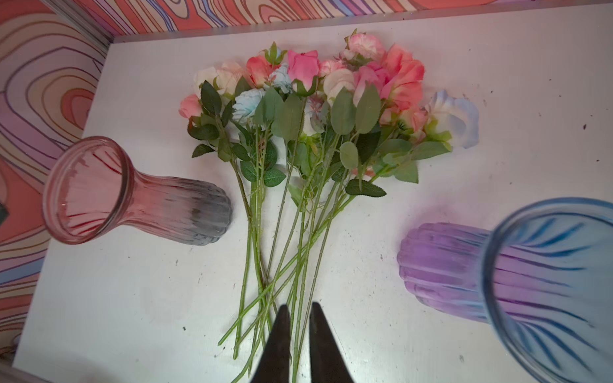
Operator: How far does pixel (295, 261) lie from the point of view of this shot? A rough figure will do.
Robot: 37 centimetres
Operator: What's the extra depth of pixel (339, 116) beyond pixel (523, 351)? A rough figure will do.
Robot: 20 centimetres
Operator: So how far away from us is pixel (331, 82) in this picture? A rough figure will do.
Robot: 33 centimetres
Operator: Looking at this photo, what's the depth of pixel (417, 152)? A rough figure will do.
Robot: 33 centimetres
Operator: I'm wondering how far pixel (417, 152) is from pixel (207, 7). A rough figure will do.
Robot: 52 centimetres
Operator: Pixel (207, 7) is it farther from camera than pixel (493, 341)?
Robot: yes
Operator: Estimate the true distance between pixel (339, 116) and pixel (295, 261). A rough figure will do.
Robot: 23 centimetres
